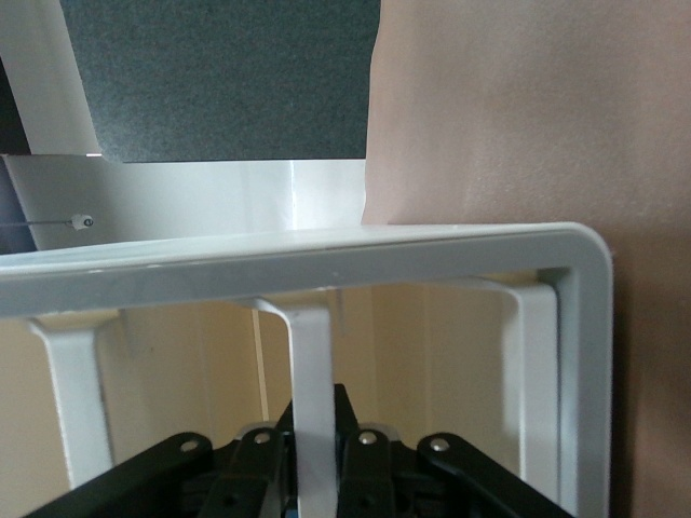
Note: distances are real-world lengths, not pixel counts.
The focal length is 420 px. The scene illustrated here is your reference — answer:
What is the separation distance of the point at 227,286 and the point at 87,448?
0.06 m

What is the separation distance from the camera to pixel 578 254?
0.384 ft

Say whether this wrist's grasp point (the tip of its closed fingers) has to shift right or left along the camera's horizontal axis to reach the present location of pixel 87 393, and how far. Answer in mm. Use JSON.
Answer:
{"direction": "left", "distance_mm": 61}

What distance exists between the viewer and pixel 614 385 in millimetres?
132

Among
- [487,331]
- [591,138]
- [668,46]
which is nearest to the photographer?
[668,46]

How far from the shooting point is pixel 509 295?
0.13 meters

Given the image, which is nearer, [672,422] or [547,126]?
[672,422]

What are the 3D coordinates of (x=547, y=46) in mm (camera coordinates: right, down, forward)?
(76, -82, 158)

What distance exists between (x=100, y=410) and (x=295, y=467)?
0.186 feet

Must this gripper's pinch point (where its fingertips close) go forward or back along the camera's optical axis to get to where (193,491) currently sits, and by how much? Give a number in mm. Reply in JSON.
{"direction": "back", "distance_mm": 58}

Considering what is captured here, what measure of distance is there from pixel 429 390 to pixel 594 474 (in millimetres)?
134

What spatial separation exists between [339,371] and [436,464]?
0.19 meters

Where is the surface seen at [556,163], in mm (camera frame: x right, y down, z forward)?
(78, -38, 156)

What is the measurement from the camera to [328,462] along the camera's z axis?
0.12 meters

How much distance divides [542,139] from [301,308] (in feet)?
0.39

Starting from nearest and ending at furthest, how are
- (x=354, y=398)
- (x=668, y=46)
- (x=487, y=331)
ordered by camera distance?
(x=668, y=46) → (x=487, y=331) → (x=354, y=398)

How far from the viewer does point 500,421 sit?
0.15 meters

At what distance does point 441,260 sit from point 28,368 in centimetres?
17.7

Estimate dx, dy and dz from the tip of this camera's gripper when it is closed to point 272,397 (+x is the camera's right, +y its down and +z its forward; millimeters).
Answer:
(-43, 32, 129)

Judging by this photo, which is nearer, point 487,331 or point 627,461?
point 627,461

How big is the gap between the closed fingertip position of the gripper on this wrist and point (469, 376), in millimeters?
69

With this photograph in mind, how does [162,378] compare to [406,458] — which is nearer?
[406,458]

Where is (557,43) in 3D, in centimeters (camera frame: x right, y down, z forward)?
(7.7, -8.1, 15.2)

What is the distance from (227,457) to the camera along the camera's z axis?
115 mm

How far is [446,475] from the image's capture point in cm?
10.3

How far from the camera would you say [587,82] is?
13.8 cm

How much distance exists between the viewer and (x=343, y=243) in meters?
0.11
